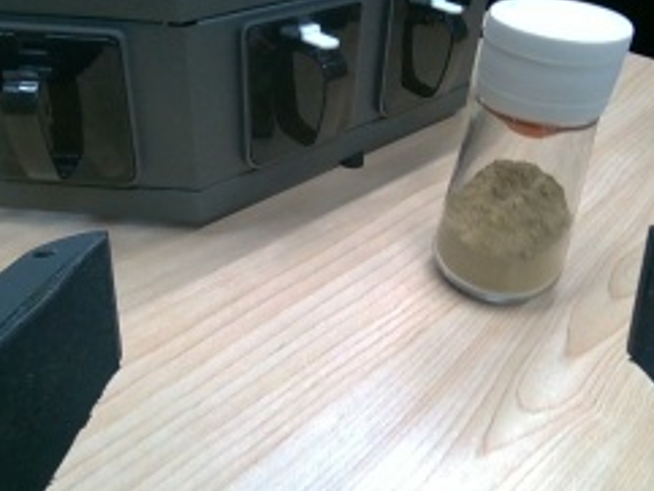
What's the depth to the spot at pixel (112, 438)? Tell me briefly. 21.5 cm or so.
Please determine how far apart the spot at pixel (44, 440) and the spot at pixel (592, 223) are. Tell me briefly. 34.8 cm or so.
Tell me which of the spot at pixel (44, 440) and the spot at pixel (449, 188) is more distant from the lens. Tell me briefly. Looks like the spot at pixel (449, 188).
